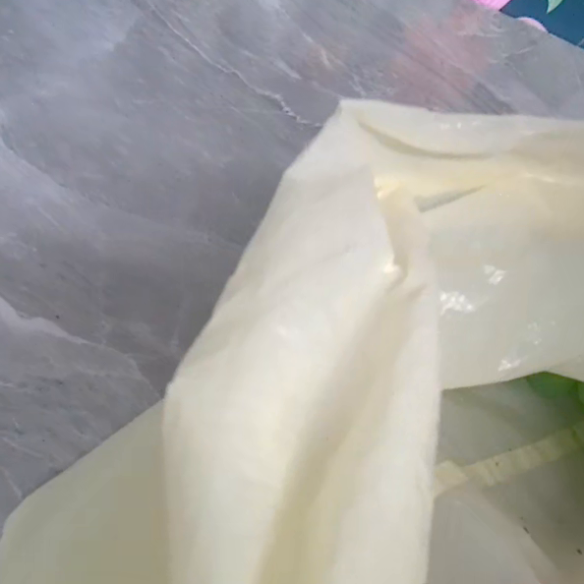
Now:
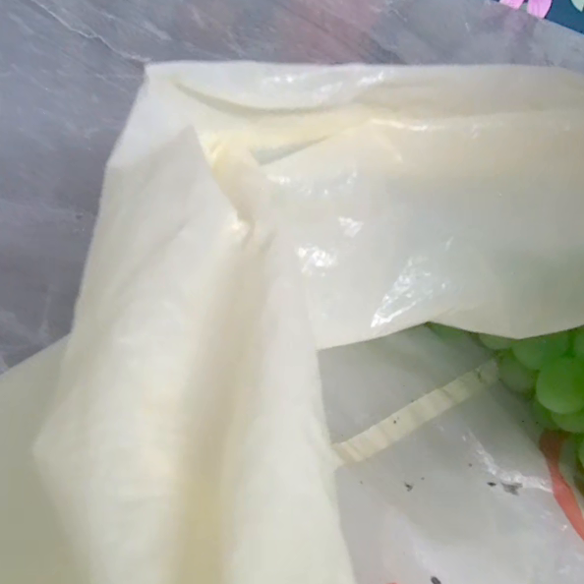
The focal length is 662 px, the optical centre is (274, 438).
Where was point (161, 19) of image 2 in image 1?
[292, 58]
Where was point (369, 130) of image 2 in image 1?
[528, 192]
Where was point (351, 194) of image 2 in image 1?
[501, 249]
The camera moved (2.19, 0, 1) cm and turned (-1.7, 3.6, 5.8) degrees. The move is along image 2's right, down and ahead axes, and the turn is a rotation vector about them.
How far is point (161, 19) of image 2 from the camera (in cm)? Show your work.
Same point in image 1: (292, 58)
Lens distortion: small, but non-square pixels can throw off triangulation
Depth: about 29.4 cm
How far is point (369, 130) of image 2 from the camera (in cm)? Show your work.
Same point in image 1: (528, 192)
Lens distortion: small, but non-square pixels can throw off triangulation
Depth: about 14.0 cm
